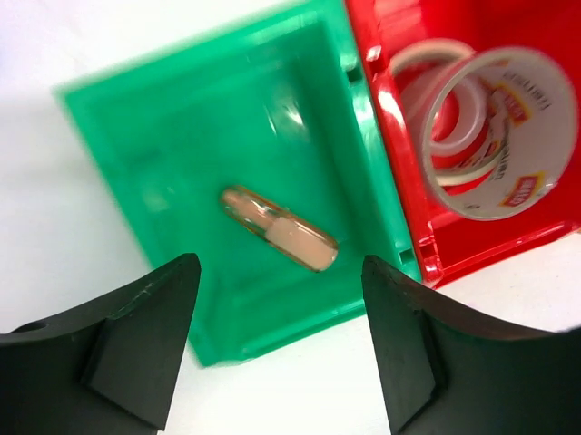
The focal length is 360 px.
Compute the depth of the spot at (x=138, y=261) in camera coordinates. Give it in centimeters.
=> around 23.9 cm
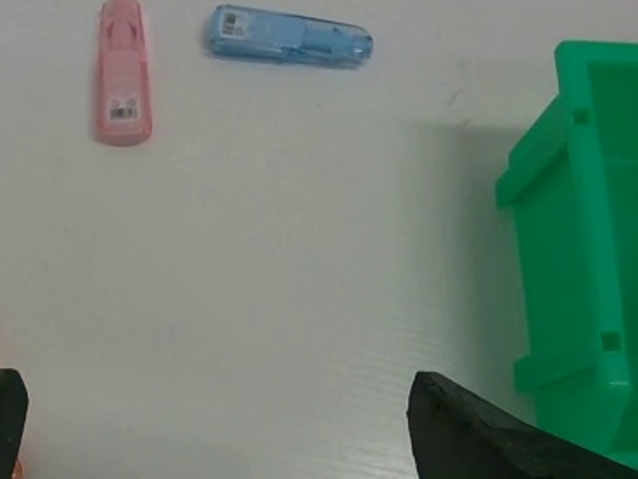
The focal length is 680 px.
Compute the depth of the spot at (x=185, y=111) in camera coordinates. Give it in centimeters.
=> around 34.5 cm
